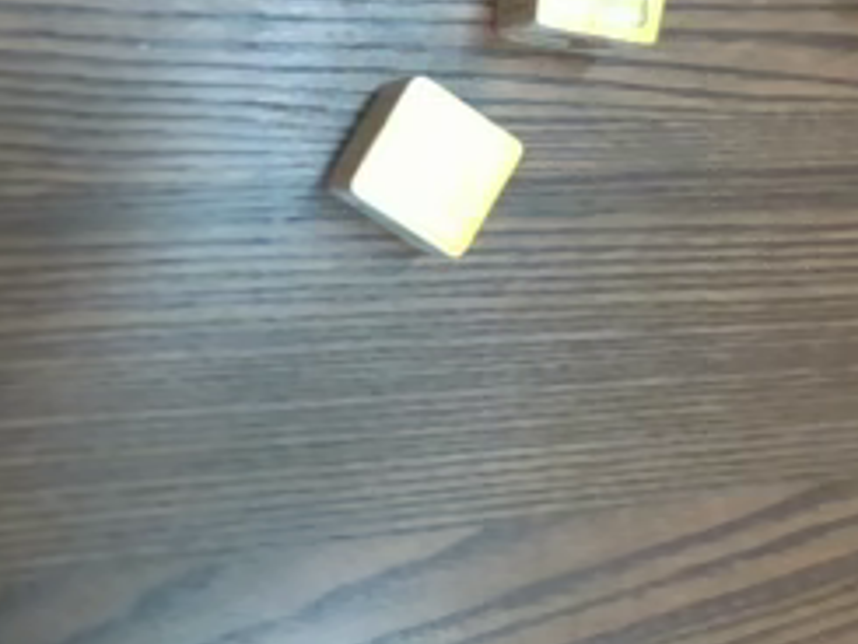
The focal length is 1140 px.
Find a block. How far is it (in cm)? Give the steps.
Location: (425, 169)
Edge pixels: (362, 125), (491, 203)
Size in the image = √((491 - 362)² + (203 - 125)²) = 151 px
Actual size ≈ 3.2 cm
Distance = focal length · actual size / size in the image = 1140 · 3.2 / 151 = 24.2 cm
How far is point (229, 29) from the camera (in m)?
0.257
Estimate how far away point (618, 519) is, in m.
0.317
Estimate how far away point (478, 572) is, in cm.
30.8
